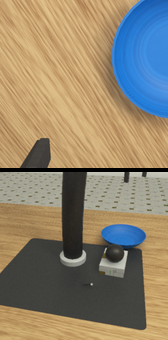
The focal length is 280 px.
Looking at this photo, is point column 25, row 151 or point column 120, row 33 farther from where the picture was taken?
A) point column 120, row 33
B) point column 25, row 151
B
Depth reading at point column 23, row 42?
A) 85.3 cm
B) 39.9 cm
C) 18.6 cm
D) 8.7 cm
B
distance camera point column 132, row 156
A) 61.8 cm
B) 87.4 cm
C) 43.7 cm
C
